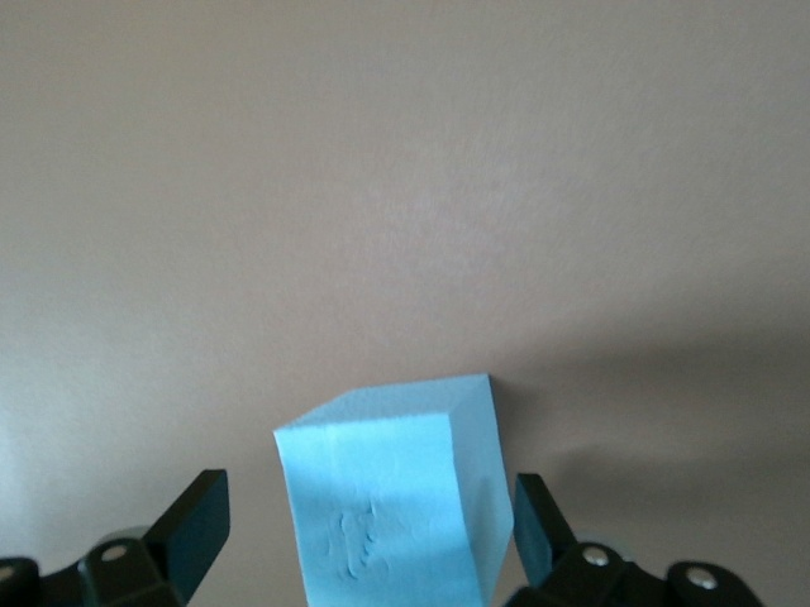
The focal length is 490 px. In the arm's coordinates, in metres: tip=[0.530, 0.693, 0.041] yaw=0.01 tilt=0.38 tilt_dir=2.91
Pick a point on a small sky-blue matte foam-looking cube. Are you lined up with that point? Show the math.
Small sky-blue matte foam-looking cube: pixel (395, 474)
Where the gripper would land: (375, 483)
Offset right in the image ≈ 0.016 m
Offset up in the image ≈ 0.012 m
Image right, in the arm's axes = (cos(yaw), sin(yaw)) = (cos(0.01), sin(0.01)) = (1.000, 0.010)
Image up, in the arm's axes = (-sin(yaw), cos(yaw)) = (-0.010, 1.000)
Move = offset right · image right + offset up · image up = 0.016 · (1.000, 0.010) + 0.012 · (-0.010, 1.000) = (0.016, 0.012) m
Target = tip + move = (0.530, 0.693) + (0.016, 0.012) = (0.546, 0.705) m
Length of the move = √(0.016² + 0.012²) = 0.02000 m
Lined up (within 0.02 m)? 0.02000 ≥ 0.02, so no
